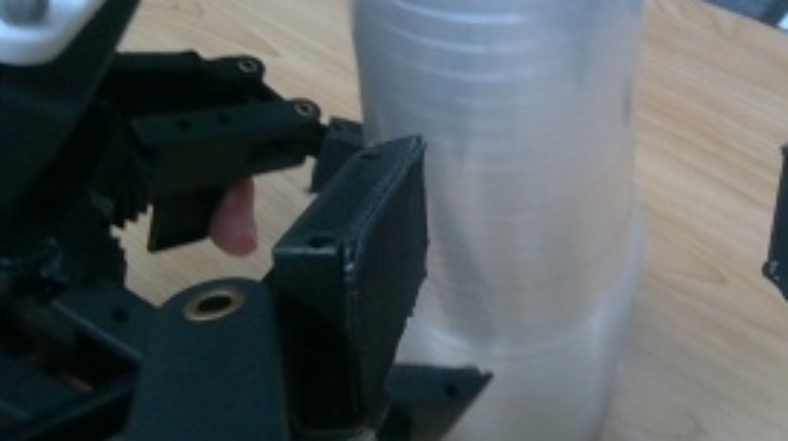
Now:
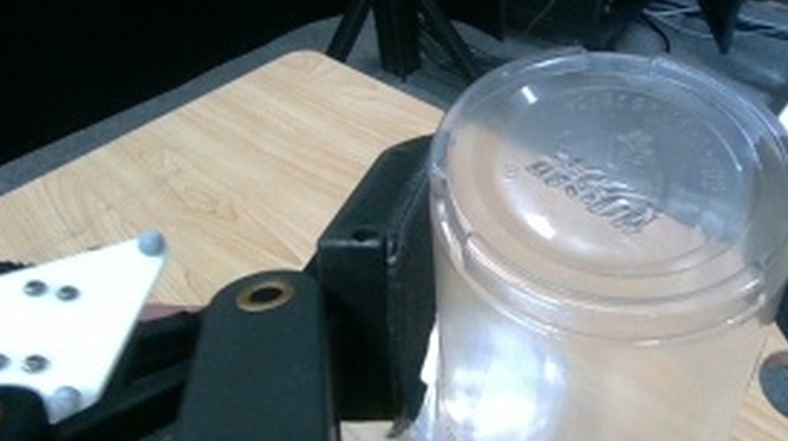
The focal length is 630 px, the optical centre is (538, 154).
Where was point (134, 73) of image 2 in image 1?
out of view
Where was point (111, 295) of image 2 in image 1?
moved
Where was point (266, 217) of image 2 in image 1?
[238, 11]
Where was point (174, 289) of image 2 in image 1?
hidden
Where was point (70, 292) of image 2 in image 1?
moved
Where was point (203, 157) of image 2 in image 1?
out of view
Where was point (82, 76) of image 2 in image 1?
out of view
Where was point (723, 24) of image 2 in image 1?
out of view
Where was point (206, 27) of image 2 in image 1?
out of view
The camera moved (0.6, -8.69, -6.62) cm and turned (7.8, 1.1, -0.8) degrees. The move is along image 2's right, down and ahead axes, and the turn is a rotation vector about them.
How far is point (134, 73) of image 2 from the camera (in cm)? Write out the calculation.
Same point in image 1: out of view, so can't triangulate
Depth ~ 125.1 cm
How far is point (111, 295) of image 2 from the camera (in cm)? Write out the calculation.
Same point in image 1: it moved, so can't triangulate
Depth ~ 16.3 cm
